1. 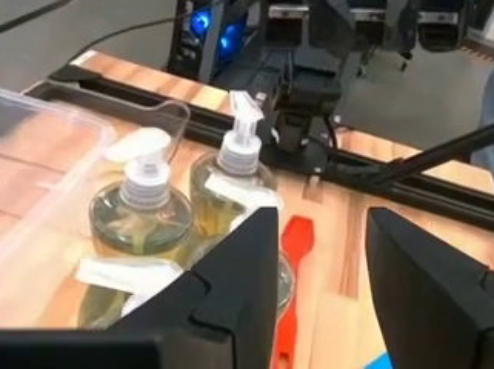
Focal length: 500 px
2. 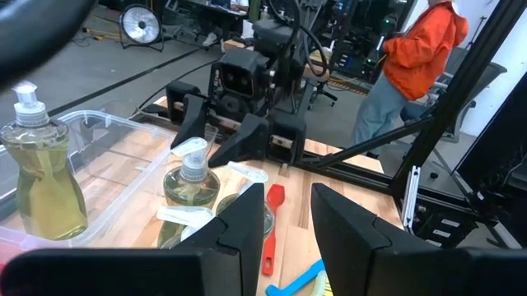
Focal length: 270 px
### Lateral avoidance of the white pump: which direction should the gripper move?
right

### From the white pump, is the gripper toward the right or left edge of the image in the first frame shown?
right

